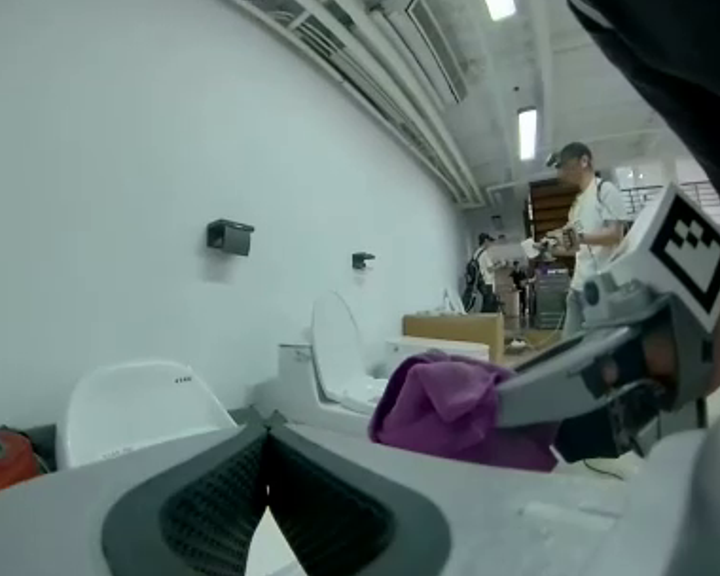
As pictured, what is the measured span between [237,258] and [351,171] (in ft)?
4.221

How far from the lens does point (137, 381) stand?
0.528 meters

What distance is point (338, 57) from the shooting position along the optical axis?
74.16 inches

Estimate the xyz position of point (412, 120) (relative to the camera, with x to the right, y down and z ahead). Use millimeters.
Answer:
(586, -1642, 2707)

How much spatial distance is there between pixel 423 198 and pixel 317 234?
2346 millimetres

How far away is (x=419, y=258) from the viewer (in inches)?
130.21

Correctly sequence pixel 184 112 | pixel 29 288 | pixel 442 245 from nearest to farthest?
pixel 29 288
pixel 184 112
pixel 442 245

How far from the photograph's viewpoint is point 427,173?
391.3cm

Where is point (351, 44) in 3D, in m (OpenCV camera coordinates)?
(0.049, -1.679, 1.676)

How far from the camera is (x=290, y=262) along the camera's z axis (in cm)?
147.9

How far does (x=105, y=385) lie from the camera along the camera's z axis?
0.453m

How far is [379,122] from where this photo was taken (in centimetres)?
267.1

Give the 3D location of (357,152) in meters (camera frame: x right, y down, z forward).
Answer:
(0.016, -1.077, 2.208)

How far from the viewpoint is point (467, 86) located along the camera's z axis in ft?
8.291

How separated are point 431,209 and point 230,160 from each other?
3155 mm

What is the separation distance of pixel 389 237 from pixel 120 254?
2180 millimetres

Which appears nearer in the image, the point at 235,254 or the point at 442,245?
the point at 235,254

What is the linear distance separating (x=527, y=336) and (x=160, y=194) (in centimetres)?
503.3

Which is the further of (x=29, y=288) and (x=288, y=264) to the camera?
(x=288, y=264)

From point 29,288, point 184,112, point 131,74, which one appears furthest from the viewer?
point 184,112

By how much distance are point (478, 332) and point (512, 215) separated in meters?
4.522

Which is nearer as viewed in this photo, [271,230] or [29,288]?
[29,288]

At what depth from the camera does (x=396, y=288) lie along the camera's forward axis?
2.688m
